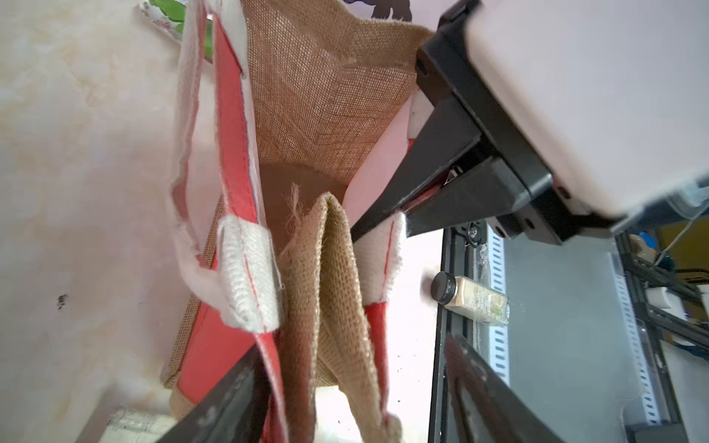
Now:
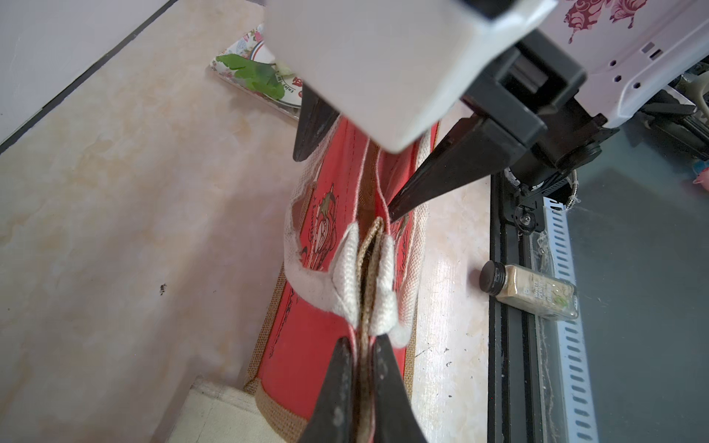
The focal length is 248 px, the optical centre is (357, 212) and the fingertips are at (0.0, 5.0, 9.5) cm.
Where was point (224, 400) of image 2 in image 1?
[154, 431]
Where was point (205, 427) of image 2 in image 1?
out of view
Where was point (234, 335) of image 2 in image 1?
[163, 356]
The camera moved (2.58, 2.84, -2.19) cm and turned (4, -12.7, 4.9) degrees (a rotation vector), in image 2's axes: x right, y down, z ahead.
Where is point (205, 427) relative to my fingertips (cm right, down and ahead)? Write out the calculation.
In image 1: out of view, so can't triangulate
Estimated depth: about 23.2 cm
Right of the camera: about -14.2 cm
Down from the camera: about 18.9 cm
Offset = (right, down, depth) - fingertips = (-14.2, 18.9, 23.2) - (0.0, 5.0, 9.5) = (-14.2, 13.9, 13.7) cm
Between the fingers? no
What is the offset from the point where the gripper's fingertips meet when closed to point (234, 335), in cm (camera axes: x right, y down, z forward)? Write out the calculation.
In image 1: (163, 356)
Lens distortion: small
Corrected for the turn = (163, 356) rotated by (-4, 12.7, -4.9) degrees = (245, 372)
Shift in y = 372 - 335 = 37 px
Pixels from centre = 372 - 212 = 160 px
Depth = (focal length * move down - pixels from centre * move ahead) / shift = (248 * 2.84 - 160 * (-2.19)) / 37 = (704.32 - (-350.4)) / 37 = 1054.72 / 37 = 28.5 cm
Right of the camera: about -14.1 cm
Down from the camera: about 13.2 cm
Offset = (right, down, depth) - fingertips = (-14.1, 13.2, 28.5) - (0.0, 5.0, 9.5) = (-14.1, 8.2, 19.0) cm
Between the fingers? no
